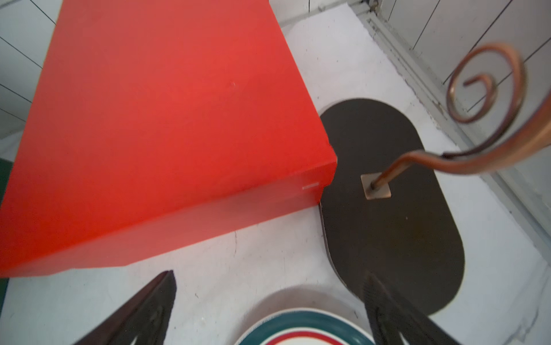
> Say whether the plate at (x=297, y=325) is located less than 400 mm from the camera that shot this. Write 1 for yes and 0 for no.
1
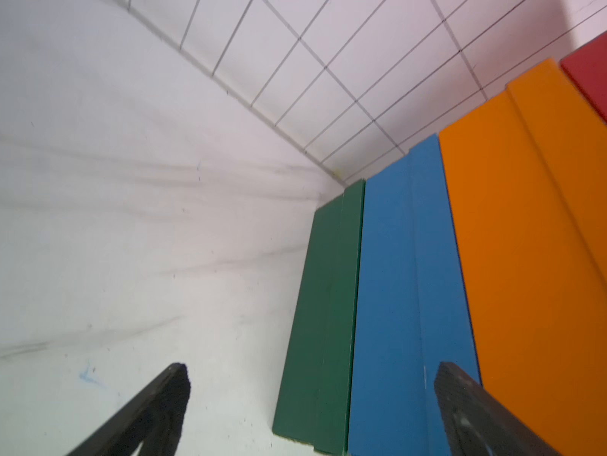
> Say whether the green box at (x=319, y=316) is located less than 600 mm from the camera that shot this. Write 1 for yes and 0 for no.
1
